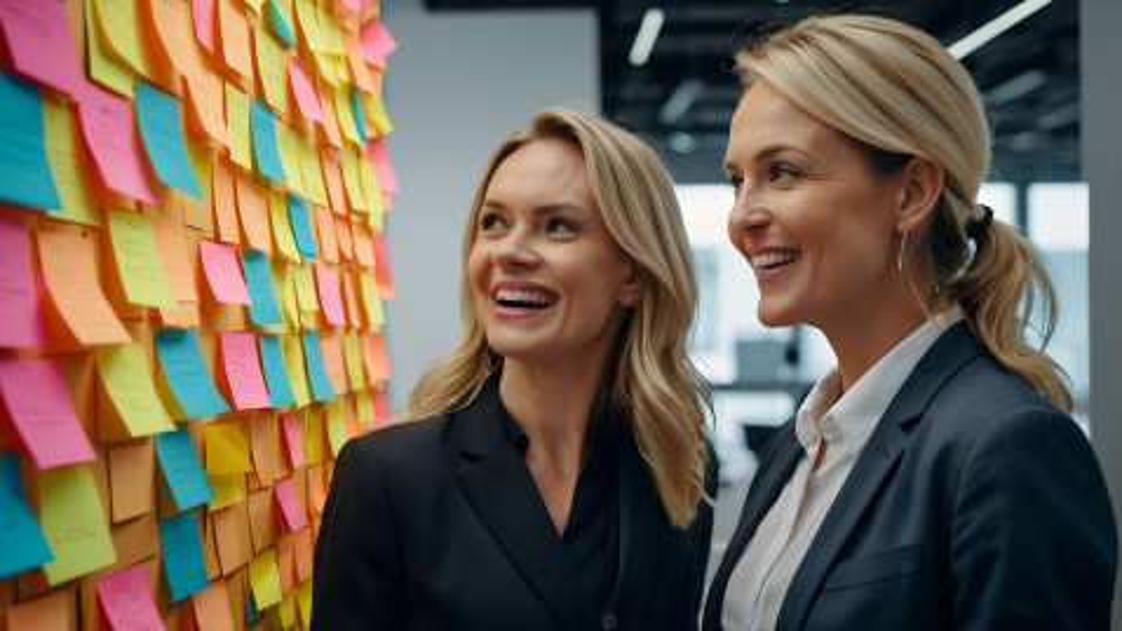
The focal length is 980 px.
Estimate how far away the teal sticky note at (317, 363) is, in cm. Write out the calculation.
Endpoints: (304, 331), (325, 401)
True span: about 12.6 cm
Apparent span = sqrt((325 - 304)^2 + (401 - 331)^2) = 73 px
Distance = focal length * true span / apparent span = 980 * 12.6 / 73 = 169.2 cm
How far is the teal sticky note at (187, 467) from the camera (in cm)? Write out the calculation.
Endpoints: (167, 432), (196, 507)
True span: about 9.7 cm
Apparent span = sqrt((196 - 167)^2 + (507 - 432)^2) = 80 px
Distance = focal length * true span / apparent span = 980 * 9.7 / 80 = 118.8 cm
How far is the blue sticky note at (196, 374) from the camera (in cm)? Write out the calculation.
Endpoints: (169, 328), (206, 416)
True span: about 11.6 cm
Apparent span = sqrt((206 - 169)^2 + (416 - 328)^2) = 95 px
Distance = focal length * true span / apparent span = 980 * 11.6 / 95 = 119.7 cm
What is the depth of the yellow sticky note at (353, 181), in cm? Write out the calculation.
Endpoints: (346, 148), (359, 212)
True span: about 12.8 cm
Apparent span = sqrt((359 - 346)^2 + (212 - 148)^2) = 65 px
Distance = focal length * true span / apparent span = 980 * 12.8 / 65 = 193.0 cm
